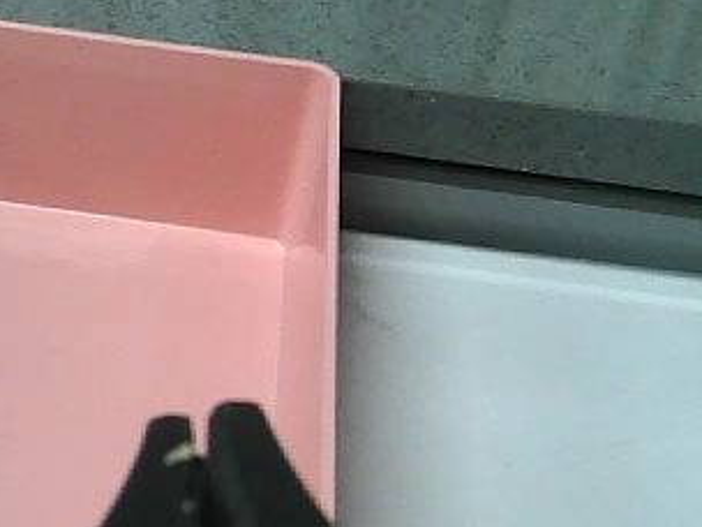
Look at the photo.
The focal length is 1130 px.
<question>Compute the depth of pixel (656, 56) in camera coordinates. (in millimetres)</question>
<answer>about 595 mm</answer>
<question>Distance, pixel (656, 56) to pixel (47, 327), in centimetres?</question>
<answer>about 33.1 cm</answer>
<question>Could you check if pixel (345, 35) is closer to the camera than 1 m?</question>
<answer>yes</answer>
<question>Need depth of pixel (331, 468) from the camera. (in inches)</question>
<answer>about 13.7 in</answer>
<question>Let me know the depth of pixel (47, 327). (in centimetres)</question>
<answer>about 49.1 cm</answer>
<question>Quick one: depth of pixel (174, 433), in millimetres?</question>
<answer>about 107 mm</answer>
